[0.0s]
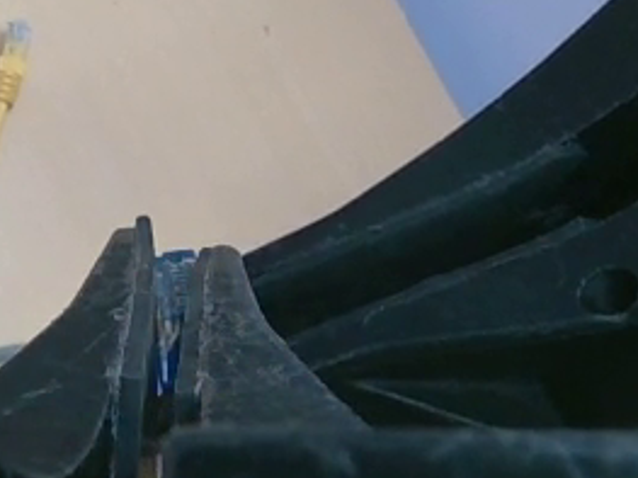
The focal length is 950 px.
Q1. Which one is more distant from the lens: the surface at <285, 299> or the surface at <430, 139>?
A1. The surface at <430, 139>

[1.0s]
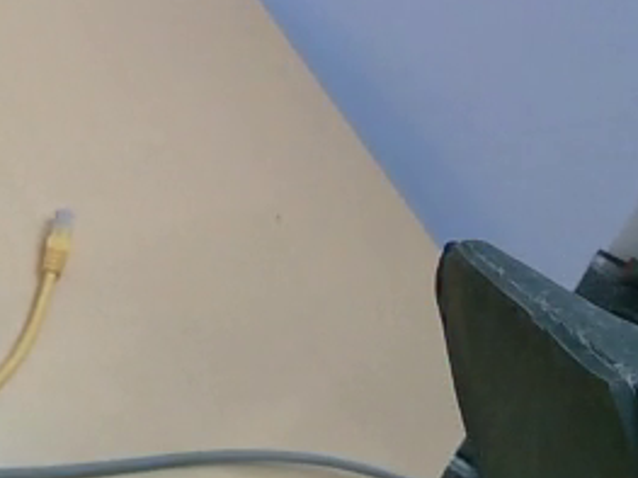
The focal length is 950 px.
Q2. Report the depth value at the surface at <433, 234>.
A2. 88.5 cm

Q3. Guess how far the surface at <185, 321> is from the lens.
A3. 57.0 cm

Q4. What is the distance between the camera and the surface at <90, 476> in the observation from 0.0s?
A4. 6.3 cm

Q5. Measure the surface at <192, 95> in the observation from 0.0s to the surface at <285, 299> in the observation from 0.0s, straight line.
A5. 36.5 cm

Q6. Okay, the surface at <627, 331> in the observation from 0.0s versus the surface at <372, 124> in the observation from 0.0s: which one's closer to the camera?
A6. The surface at <627, 331> in the observation from 0.0s

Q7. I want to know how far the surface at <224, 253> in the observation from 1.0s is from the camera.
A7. 63.4 cm

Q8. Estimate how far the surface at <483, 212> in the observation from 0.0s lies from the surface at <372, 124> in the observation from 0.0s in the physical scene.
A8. 49.0 cm

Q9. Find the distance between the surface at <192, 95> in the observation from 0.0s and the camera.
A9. 51.6 cm

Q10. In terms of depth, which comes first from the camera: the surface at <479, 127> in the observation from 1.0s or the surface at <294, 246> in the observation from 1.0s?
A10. The surface at <294, 246> in the observation from 1.0s

